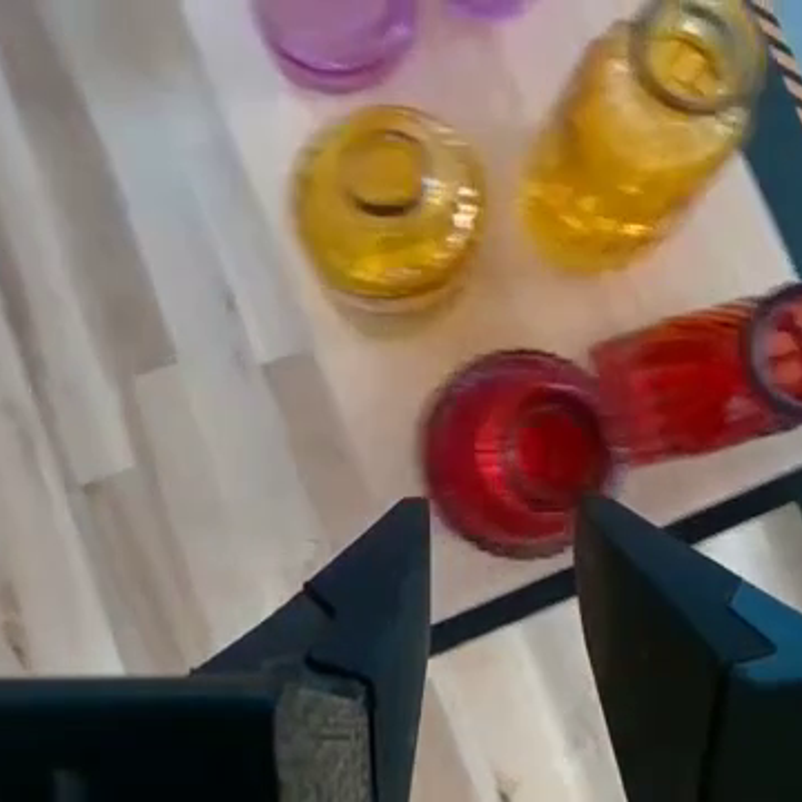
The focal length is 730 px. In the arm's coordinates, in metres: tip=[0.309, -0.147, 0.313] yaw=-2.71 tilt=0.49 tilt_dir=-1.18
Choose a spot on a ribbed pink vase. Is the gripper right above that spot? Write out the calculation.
Ribbed pink vase: pixel (339, 41)
Going straight down, the gripper lands at: (441, 506)
Error right in the image ≈ -0.044 m
Error up in the image ≈ 0.172 m
Image right, in the arm's axes = (cos(yaw), sin(yaw)) = (cos(-2.71), sin(-2.71)) = (-0.908, -0.418)
Image up, in the arm's axes = (-sin(yaw), cos(yaw)) = (0.418, -0.908)
Move = error right × image right + error up × image up = -0.044 × (-0.908, -0.418) + 0.172 × (0.418, -0.908) = (0.112, -0.138) m
Target = tip + move = (0.309, -0.147) + (0.112, -0.138) = (0.421, -0.285) m
Distance to move = √(0.112² + (-0.138)²) = 0.178 m
Lined up (within 0.02 m)? 0.178 ≥ 0.02, so no
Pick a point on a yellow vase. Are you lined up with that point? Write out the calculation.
Yellow vase: pixel (647, 130)
Going straight down, the gripper lands at: (441, 506)
Error right in the image ≈ 0.051 m
Error up in the image ≈ 0.108 m
Image right, in the arm's axes = (cos(yaw), sin(yaw)) = (cos(-2.71), sin(-2.71)) = (-0.908, -0.418)
Image up, in the arm's axes = (-sin(yaw), cos(yaw)) = (0.418, -0.908)
Move = error right × image right + error up × image up = 0.051 × (-0.908, -0.418) + 0.108 × (0.418, -0.908) = (-0.001, -0.119) m
Target = tip + move = (0.309, -0.147) + (-0.001, -0.119) = (0.308, -0.266) m
Distance to move = √((-0.001)² + (-0.119)²) = 0.119 m
Lined up (within 0.02 m)? 0.119 ≥ 0.02, so no
